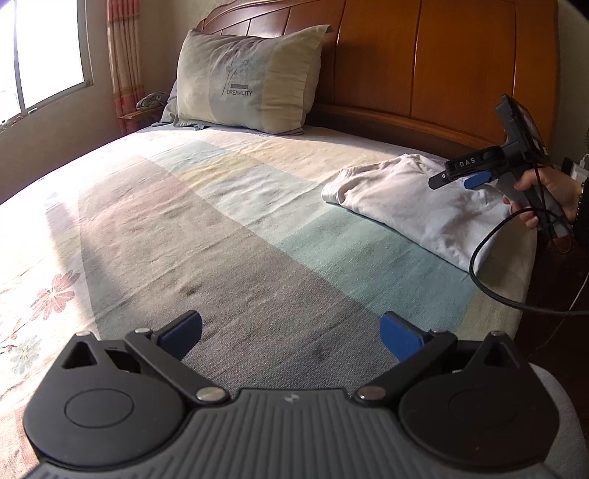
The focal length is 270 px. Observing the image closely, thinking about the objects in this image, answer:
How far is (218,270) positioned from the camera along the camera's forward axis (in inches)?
12.11

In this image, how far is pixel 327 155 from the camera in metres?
0.567

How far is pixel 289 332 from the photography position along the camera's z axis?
24.0 centimetres

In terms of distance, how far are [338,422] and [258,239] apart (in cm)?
30.8

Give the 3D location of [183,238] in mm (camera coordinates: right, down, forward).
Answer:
(-153, -14, 365)

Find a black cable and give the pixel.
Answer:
[489, 290]

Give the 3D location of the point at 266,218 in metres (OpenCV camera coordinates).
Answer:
(-0.037, -0.042, 0.389)

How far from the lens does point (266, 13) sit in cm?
79.9

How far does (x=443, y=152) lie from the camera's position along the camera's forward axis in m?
0.560

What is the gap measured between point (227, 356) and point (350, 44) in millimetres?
812

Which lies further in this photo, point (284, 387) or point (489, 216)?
point (489, 216)

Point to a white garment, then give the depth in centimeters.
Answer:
(416,206), 35.1 centimeters

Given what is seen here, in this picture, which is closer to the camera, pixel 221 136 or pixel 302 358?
pixel 302 358

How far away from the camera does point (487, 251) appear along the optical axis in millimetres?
279

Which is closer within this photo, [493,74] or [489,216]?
[489,216]

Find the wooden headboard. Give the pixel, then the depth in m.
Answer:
(459, 62), 0.431 m

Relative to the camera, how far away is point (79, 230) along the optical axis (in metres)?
0.414

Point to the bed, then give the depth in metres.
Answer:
(220, 228), 0.375 metres

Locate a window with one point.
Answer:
(48,51)

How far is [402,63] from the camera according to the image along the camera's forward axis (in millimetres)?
536

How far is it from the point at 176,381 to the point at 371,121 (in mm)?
749

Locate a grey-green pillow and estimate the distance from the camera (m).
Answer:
[246,81], 0.678 m

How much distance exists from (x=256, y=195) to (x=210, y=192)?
9.1 centimetres
